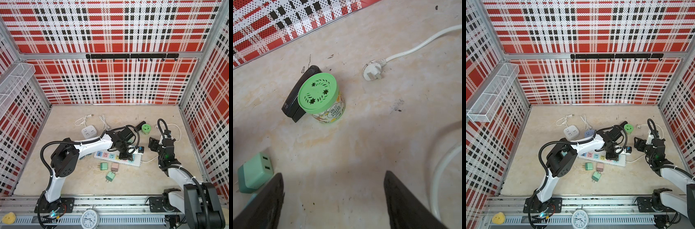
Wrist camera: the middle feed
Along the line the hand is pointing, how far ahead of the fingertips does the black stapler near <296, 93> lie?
165 mm
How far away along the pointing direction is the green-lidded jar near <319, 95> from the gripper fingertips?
131 mm
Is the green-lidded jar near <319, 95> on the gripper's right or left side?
Left
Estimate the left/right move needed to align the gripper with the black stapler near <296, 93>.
Left by 59 mm
